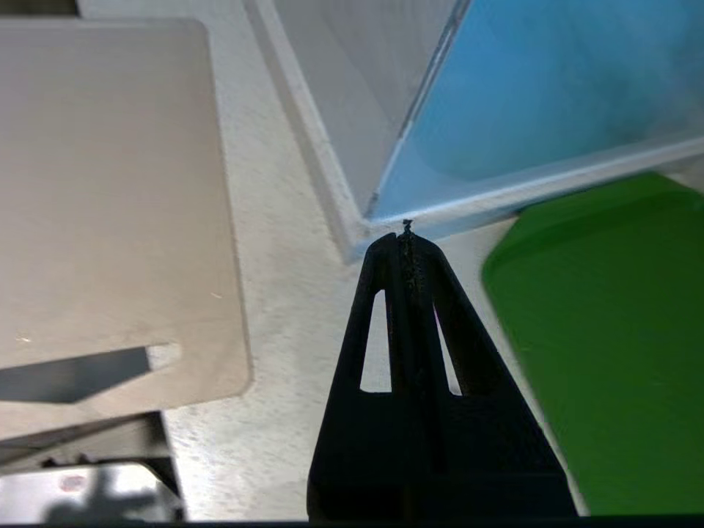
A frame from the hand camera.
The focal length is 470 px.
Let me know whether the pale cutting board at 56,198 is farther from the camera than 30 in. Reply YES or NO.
NO

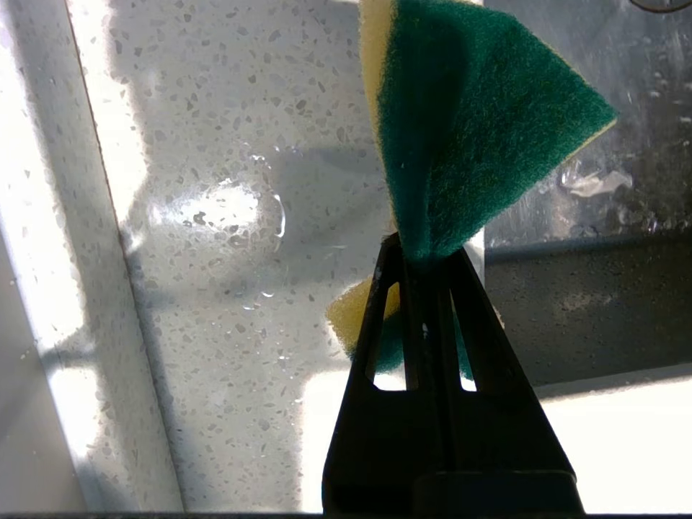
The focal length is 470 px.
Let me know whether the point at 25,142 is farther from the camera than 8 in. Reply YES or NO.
NO

